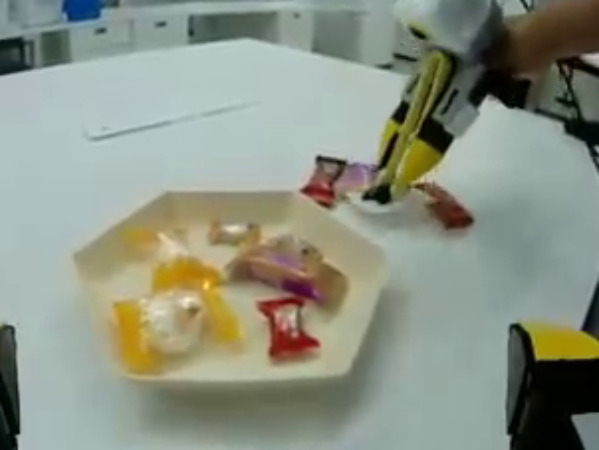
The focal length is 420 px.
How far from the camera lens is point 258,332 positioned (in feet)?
0.87

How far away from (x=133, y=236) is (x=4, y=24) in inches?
89.56

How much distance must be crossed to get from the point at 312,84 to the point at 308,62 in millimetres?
242

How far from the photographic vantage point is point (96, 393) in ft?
0.69

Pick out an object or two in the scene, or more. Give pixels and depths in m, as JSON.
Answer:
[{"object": "tray", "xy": [356, 336], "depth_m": 0.242}]

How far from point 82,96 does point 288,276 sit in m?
0.64

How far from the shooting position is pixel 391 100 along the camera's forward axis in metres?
0.78

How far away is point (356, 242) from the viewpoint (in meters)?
0.32

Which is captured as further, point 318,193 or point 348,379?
point 318,193

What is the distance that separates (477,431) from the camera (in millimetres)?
210

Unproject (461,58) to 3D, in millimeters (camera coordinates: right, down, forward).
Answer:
(144, -138, 325)

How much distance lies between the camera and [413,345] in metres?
0.27

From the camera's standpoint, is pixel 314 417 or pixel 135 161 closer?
pixel 314 417

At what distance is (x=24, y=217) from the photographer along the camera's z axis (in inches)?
13.69

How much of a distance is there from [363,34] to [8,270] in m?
4.12

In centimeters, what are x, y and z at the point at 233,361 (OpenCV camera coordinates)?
(-3.8, 8.4, 24.3)

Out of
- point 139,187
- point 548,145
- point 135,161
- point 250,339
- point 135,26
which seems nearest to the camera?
point 250,339

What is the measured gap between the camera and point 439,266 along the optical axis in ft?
1.13
